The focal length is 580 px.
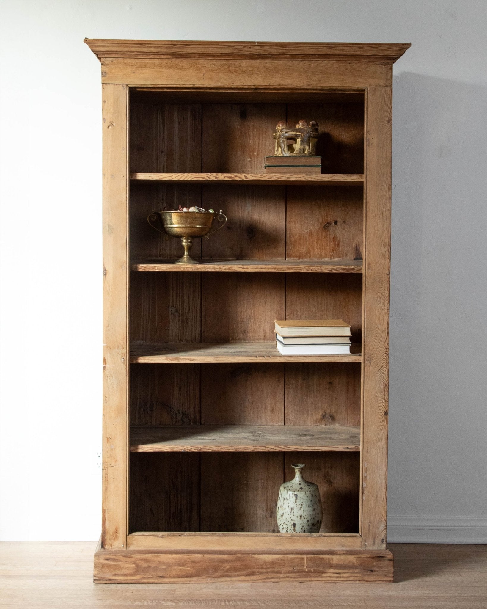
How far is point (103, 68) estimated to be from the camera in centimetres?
214

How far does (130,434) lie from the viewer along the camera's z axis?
2369 mm

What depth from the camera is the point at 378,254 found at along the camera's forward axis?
2.19m

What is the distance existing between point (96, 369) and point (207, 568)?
3.15 feet

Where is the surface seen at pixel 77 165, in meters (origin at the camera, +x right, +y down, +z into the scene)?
(-0.73, -0.61, 2.54)

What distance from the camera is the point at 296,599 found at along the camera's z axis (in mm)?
2088

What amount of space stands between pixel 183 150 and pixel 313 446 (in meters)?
1.34

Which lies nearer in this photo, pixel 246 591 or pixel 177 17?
pixel 246 591

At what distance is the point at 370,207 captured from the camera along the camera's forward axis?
218cm

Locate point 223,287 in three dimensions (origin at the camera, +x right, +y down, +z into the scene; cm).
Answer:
(-9, -7, 252)

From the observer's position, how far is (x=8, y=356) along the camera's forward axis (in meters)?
2.57

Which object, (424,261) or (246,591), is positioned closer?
(246,591)

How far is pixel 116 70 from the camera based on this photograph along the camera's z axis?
214 cm

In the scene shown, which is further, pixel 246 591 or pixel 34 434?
pixel 34 434

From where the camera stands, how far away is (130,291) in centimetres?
235

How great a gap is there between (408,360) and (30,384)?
1.69 meters

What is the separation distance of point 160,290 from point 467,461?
62.2 inches

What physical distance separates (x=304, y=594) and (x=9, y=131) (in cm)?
224

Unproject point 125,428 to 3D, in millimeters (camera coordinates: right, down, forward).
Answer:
(-445, 468, 2195)

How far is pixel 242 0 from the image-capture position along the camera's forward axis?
2521mm

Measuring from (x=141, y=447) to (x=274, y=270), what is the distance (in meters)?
0.85
